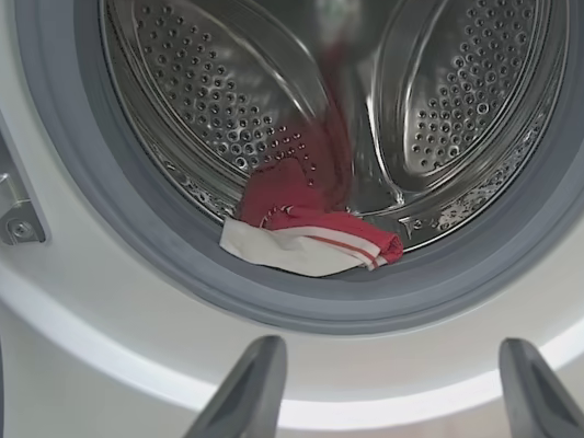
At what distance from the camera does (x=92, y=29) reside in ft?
1.006

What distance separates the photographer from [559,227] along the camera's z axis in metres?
0.303

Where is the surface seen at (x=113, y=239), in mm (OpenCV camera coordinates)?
(-101, 14, 333)

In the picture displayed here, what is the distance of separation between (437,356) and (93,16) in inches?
10.98

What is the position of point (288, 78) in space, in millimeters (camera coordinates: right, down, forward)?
(-1, -156, 646)

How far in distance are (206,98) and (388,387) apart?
16.81 inches

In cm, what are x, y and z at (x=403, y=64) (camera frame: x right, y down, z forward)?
(12.2, -16.9, 60.2)

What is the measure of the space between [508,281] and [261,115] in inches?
16.32

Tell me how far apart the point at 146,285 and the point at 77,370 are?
7.0cm

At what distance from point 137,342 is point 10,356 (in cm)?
7.1

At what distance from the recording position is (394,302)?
336 millimetres

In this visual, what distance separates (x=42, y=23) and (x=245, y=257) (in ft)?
0.570

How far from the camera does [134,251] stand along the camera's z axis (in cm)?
33.5

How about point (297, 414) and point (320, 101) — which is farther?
point (320, 101)

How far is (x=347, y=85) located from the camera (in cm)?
63.5

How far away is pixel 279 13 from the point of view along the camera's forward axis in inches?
24.26

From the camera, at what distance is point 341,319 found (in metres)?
0.344

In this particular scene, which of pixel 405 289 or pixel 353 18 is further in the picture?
pixel 353 18

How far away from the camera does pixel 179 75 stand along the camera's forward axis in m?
0.657

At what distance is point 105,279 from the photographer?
344 mm
